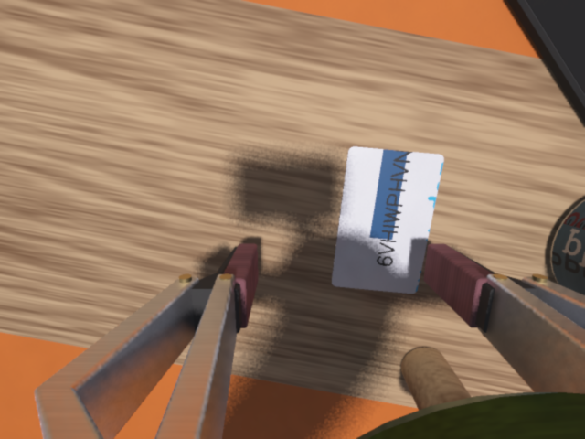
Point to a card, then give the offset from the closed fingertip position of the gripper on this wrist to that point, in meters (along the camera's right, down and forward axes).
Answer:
(385,219), offset (0.029, -0.023, 0.019)

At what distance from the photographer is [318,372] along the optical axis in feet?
0.656

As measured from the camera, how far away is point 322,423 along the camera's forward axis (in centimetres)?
21.0

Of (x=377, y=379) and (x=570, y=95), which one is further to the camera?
(x=377, y=379)

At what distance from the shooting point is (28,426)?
22.0 centimetres

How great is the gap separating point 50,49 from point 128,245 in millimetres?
115

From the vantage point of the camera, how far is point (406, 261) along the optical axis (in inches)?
7.02

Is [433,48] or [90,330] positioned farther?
[90,330]

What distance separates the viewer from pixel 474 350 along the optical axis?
0.192m

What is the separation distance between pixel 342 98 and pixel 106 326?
21.1 cm

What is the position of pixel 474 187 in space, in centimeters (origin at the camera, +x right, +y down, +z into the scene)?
(10.5, -1.8, 16.8)

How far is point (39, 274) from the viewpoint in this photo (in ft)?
0.623

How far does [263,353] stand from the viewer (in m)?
0.198

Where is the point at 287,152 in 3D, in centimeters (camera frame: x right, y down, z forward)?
(-0.3, -3.8, 16.6)

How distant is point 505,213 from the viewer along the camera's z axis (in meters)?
0.170

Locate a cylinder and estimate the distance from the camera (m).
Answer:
(431, 378), 0.167 m

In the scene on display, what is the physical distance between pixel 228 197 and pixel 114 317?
115 mm

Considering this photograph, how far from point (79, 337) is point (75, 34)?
0.618 feet
